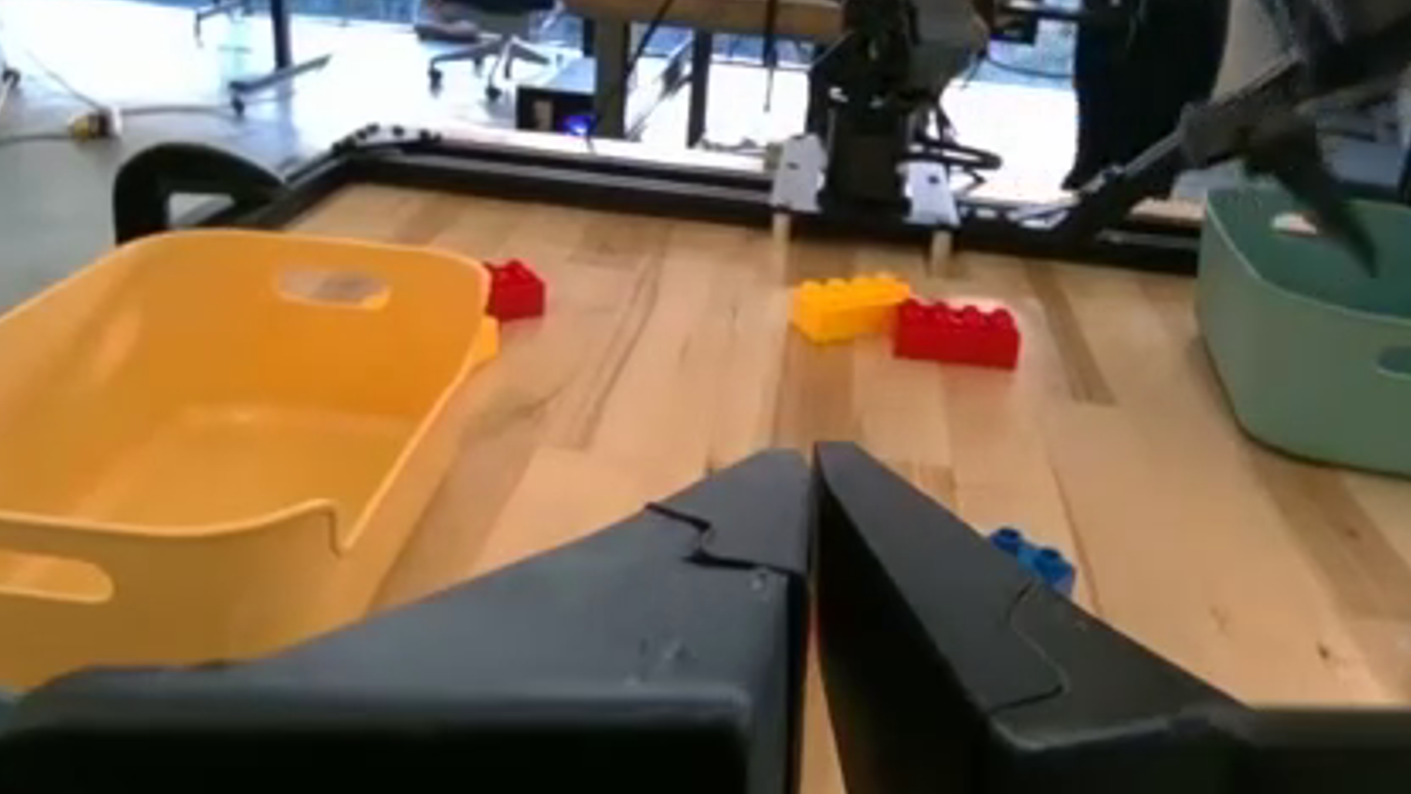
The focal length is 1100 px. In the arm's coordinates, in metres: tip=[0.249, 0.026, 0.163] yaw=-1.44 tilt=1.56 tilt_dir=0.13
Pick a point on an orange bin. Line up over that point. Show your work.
Orange bin: pixel (123, 490)
Where the gripper would land: below the image
Gap right in the image: about -0.209 m
Gap up in the image: about 0.256 m
Image right, in the arm's axes = (cos(yaw), sin(yaw)) = (cos(-1.44), sin(-1.44)) = (0.130, -0.991)
Image up, in the arm's axes = (-sin(yaw), cos(yaw)) = (0.991, 0.130)
Move = gap right * image right + gap up * image up = -0.209 * (0.130, -0.991) + 0.256 * (0.991, 0.130) = (0.227, 0.240) m
Goal = tip + move = (0.249, 0.026) + (0.227, 0.240) = (0.476, 0.266) m
Length of the move = sqrt(0.227^2 + 0.240^2) = 0.330 m
Already lined up (within 0.02 m)? 0.330 >= 0.02, so no
